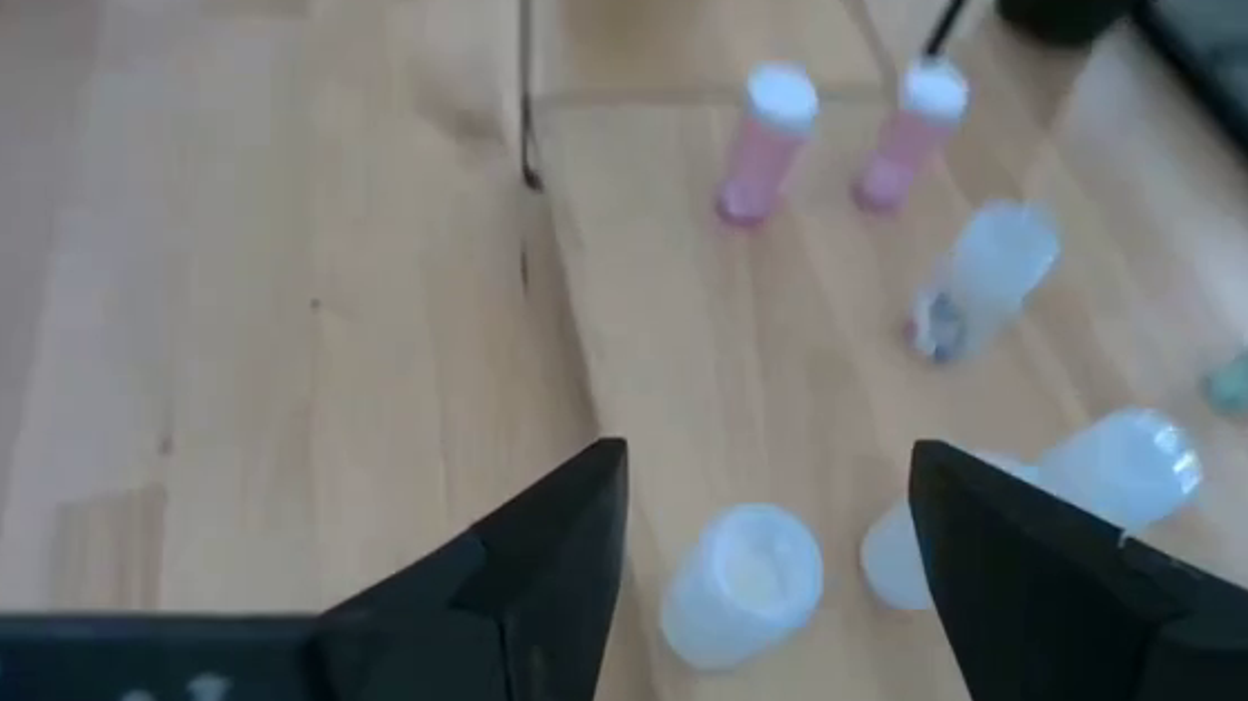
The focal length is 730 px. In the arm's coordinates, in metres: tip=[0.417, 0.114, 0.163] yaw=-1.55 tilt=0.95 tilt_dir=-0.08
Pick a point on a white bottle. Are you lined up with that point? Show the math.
White bottle: pixel (740, 581)
Where the gripper would land, going straight down: (667, 663)
Error right in the picture ≈ 0.011 m
Error up in the picture ≈ 0.009 m
Picture right, in the arm's axes = (cos(yaw), sin(yaw)) = (cos(-1.55), sin(-1.55)) = (0.021, -1.000)
Picture up, in the arm's axes = (-sin(yaw), cos(yaw)) = (1.000, 0.021)
Move = error right × picture right + error up × picture up = 0.011 × (0.021, -1.000) + 0.009 × (1.000, 0.021) = (0.009, -0.011) m
New position = tip + move = (0.417, 0.114) + (0.009, -0.011) = (0.426, 0.103) m
Distance to move = √(0.009² + (-0.011)²) = 0.014 m
Lined up (within 0.02 m)? 0.014 < 0.02, so yes
